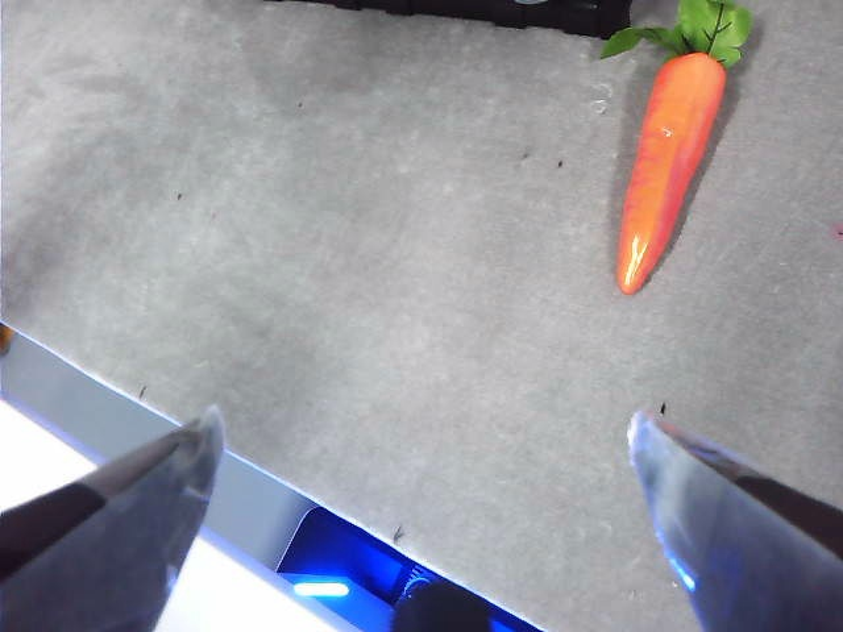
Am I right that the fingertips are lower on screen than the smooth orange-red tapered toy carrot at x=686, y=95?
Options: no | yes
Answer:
yes
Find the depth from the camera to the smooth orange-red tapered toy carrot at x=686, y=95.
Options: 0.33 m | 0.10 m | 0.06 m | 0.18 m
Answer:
0.33 m
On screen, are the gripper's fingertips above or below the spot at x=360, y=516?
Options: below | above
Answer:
above
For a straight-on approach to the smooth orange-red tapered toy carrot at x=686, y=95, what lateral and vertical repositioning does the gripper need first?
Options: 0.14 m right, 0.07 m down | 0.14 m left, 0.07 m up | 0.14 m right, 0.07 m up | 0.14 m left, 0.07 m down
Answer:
0.14 m right, 0.07 m up
